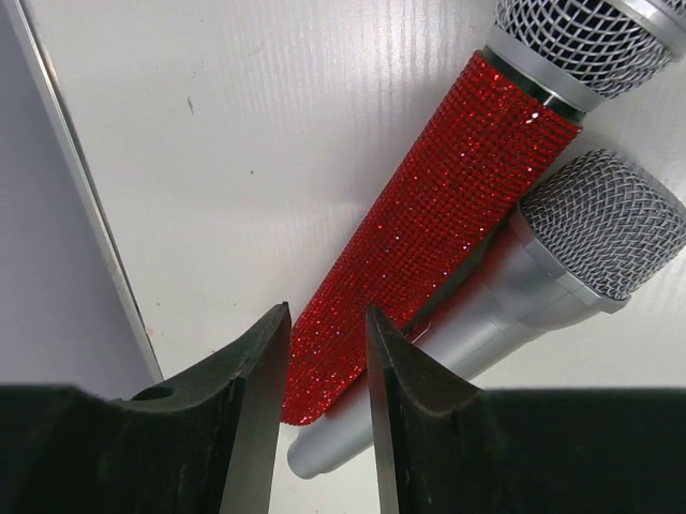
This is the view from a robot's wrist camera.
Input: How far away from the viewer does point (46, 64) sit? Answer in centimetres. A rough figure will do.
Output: 20 centimetres
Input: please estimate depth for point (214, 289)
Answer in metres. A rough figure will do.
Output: 0.23 metres
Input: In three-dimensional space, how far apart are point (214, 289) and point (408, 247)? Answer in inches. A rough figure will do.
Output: 5 inches
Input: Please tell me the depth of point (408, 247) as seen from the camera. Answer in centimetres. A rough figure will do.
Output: 14 centimetres
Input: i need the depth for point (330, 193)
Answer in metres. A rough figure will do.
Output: 0.19 metres
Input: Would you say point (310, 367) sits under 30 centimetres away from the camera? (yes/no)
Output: yes
